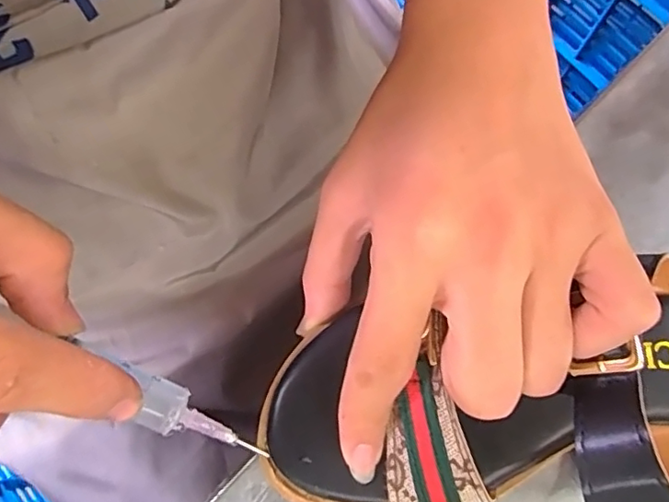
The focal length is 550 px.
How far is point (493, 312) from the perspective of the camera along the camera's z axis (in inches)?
6.34

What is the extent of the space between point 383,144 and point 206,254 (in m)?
0.19

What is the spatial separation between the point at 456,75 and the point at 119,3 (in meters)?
0.19

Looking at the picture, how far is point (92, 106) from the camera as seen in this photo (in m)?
0.28

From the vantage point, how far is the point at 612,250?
168 millimetres

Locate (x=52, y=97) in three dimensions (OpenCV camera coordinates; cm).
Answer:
(-13.2, -7.3, 26.5)

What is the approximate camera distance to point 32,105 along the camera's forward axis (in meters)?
0.26

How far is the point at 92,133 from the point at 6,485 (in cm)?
44.2

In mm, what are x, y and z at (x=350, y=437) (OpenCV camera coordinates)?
(6, 66, 194)

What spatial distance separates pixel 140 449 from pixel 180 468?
27 mm

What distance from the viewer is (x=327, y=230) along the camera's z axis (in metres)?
0.21

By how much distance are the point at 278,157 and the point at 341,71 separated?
7.3cm

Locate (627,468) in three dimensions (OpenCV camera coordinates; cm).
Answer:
(9.0, 6.7, 16.6)

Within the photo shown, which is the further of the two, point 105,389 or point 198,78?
point 198,78

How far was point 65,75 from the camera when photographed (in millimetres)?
264

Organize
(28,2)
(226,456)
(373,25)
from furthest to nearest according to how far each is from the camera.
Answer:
(373,25) > (226,456) > (28,2)

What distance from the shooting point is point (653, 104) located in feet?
0.90

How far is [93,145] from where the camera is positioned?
0.947ft

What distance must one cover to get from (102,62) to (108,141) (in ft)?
0.14

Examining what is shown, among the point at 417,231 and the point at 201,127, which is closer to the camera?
the point at 417,231

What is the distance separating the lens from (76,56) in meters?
0.26

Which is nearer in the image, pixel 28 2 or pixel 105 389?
pixel 105 389

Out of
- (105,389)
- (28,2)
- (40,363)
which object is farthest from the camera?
(28,2)
